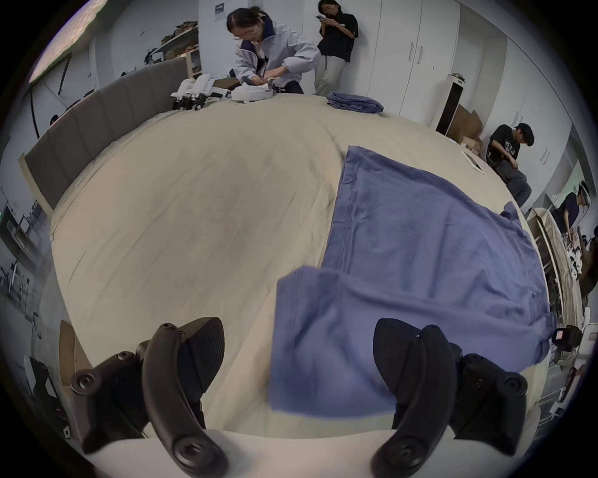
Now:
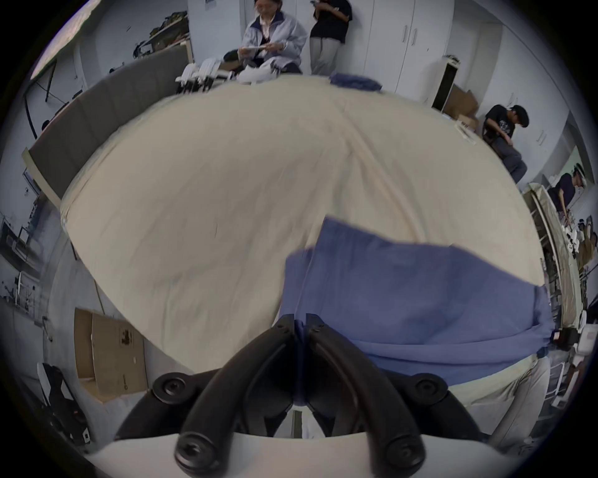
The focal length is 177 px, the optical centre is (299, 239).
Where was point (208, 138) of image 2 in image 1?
[177, 172]
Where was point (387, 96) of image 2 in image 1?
[389, 119]
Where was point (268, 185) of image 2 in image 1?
[216, 249]
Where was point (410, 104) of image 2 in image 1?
[416, 128]
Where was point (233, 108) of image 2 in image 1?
[214, 133]
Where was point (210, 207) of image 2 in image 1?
[156, 269]
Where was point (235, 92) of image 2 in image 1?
[225, 112]
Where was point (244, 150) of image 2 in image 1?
[204, 194]
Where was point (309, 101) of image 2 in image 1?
[297, 125]
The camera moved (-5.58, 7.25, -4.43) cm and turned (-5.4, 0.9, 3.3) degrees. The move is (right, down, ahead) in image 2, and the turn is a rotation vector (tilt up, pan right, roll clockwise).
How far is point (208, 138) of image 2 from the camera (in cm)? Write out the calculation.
Match in image 1: (177, 172)
Lens distortion: too large to triangulate
Depth ≈ 29.9 cm
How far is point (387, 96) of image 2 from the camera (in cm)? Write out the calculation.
Match in image 1: (389, 119)
Lens distortion: too large to triangulate
Depth ≈ 52.5 cm
